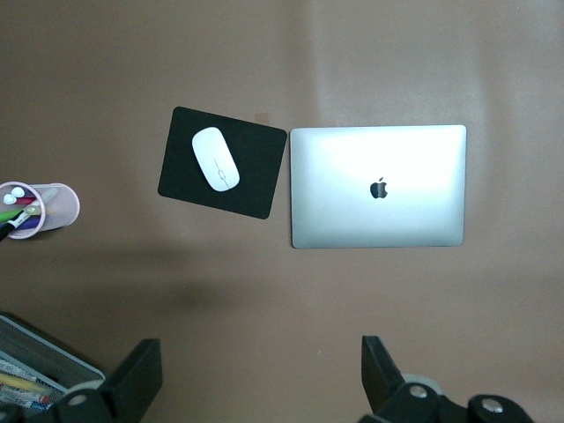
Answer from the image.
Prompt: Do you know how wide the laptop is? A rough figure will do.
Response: About 8 inches.

